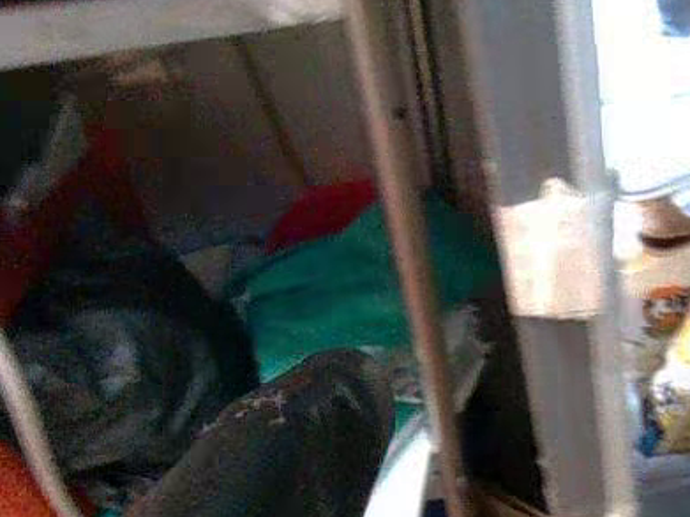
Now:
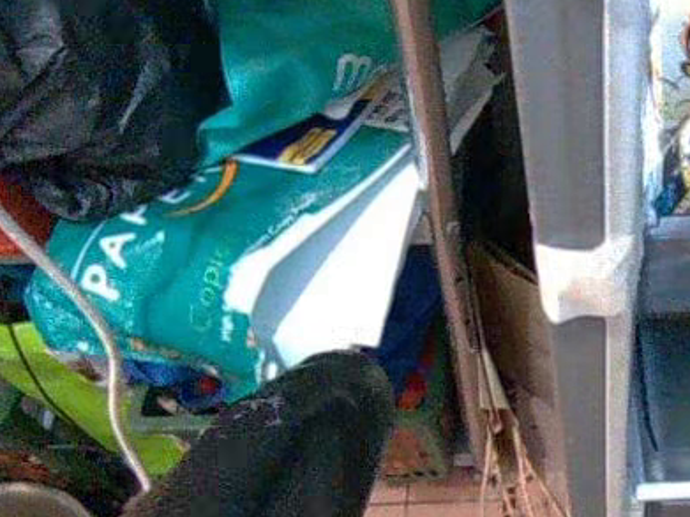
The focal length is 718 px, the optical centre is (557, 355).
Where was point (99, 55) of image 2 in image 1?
[163, 376]
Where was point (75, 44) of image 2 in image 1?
[145, 371]
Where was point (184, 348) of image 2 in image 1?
out of view
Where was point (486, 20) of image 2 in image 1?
[471, 297]
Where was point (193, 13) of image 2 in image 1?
[234, 329]
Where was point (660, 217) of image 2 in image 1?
[646, 458]
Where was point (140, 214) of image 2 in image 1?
hidden
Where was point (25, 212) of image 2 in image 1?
[80, 512]
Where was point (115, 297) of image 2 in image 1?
out of view
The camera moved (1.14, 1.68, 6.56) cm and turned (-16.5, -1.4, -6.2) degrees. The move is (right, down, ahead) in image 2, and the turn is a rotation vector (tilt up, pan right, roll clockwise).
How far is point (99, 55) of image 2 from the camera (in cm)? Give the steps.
Match in image 1: (163, 376)
Lens distortion: small
Corrected for the turn = (163, 376) rotated by (16.5, 1.4, 6.2) degrees = (181, 123)
Shift in x = 181 - 99 = 82 px
Pixels from centre = 181 - 557 = -376 px
Depth = (focal length × move right - pixels from centre × move ahead) / shift = (718 × 1.14 - (-376) × 6.56) / 82 = (818.52 - (-2466.56)) / 82 = 3285.08 / 82 = 40.1 cm
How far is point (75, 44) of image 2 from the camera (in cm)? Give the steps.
Match in image 1: (145, 371)
Lens distortion: small
Corrected for the turn = (145, 371) rotated by (16.5, 1.4, 6.2) degrees = (162, 115)
Shift in x = 162 - 75 = 87 px
Pixels from centre = 162 - 557 = -395 px
Depth = (focal length × move right - pixels from centre × move ahead) / shift = (718 × 1.14 - (-395) × 6.56) / 87 = (818.52 - (-2591.2)) / 87 = 3409.72 / 87 = 39.2 cm
